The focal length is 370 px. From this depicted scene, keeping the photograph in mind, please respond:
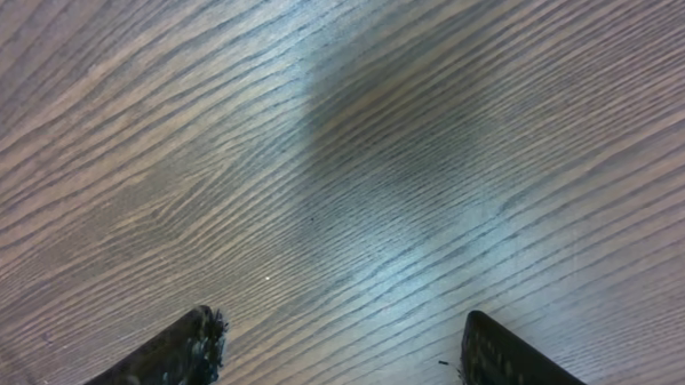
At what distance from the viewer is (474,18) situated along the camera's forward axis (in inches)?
6.39

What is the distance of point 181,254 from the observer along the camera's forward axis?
8.65 inches

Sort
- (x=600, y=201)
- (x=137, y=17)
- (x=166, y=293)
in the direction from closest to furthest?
(x=137, y=17) < (x=600, y=201) < (x=166, y=293)

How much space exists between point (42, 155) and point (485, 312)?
0.876 feet

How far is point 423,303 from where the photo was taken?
225 millimetres

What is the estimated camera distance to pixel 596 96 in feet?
0.566

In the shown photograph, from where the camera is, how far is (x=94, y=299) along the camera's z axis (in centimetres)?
23.7

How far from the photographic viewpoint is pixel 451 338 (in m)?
0.235

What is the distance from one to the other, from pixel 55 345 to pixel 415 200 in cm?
26.3

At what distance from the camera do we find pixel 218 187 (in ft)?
0.661

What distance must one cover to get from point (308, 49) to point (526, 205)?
0.138 metres

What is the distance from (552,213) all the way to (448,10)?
118 mm

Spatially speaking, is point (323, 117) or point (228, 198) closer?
point (323, 117)

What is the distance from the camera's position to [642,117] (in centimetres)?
17.5

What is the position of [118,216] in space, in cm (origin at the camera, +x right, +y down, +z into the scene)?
(-12.8, 1.4, 21.2)

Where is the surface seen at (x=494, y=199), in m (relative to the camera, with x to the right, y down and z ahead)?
(0.081, 0.004, 0.196)

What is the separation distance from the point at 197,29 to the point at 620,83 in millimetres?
198

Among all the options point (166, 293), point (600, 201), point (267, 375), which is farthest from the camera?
point (267, 375)

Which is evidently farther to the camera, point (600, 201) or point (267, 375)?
point (267, 375)

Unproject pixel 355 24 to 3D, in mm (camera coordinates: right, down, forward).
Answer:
(6, -75, 166)

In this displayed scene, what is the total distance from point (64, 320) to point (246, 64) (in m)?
0.213

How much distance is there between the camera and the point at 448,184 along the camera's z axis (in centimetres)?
19.4

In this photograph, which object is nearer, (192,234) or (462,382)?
(192,234)
